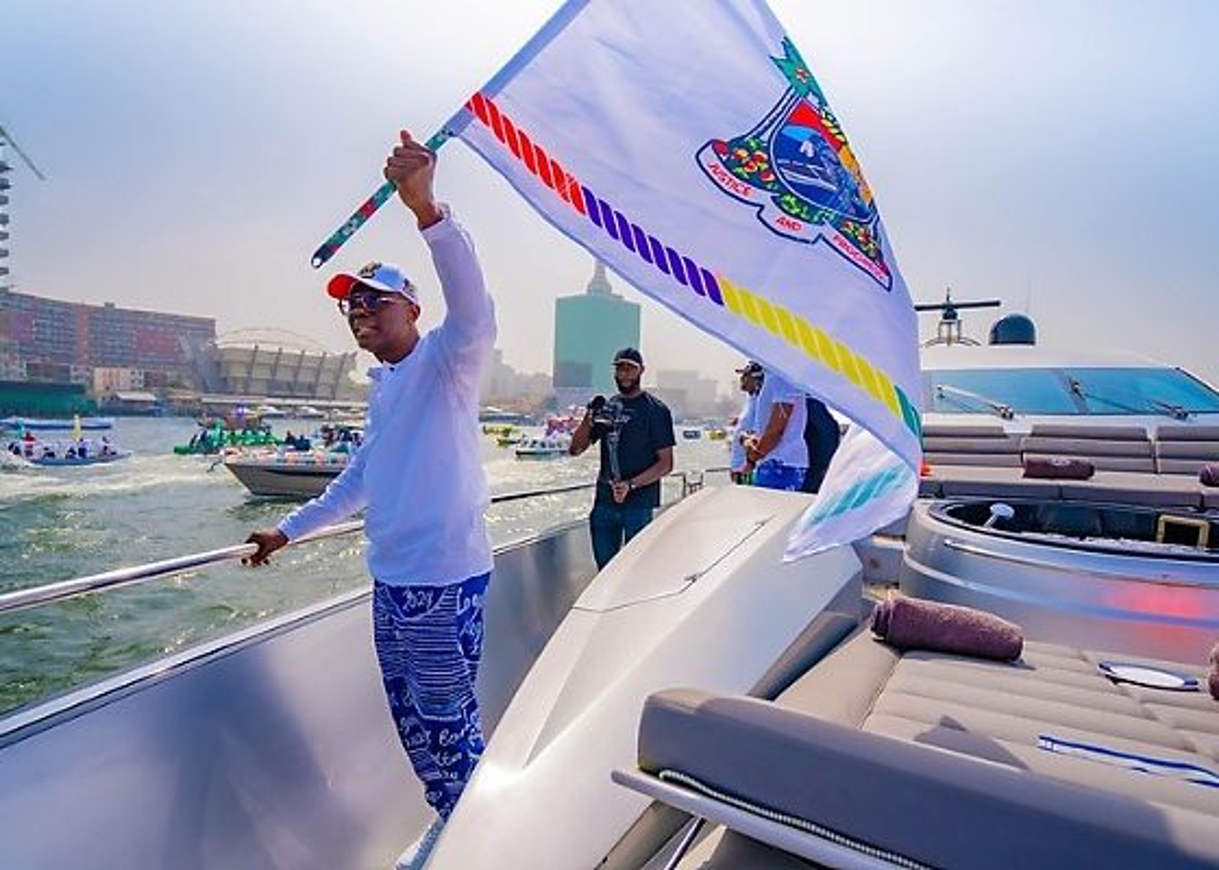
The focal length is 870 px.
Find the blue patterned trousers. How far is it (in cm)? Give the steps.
Location: (434, 679)
Edge pixels: (423, 586), (447, 816)
Span in the image = sqrt((447 - 423)^2 + (816 - 586)^2) = 231 px
Actual span ≈ 84.1 cm
Distance = focal length * actual span / span in the image = 870 * 84.1 / 231 = 316.7 cm
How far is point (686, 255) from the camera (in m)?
2.502
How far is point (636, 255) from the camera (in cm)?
250.7
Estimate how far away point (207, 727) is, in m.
3.299
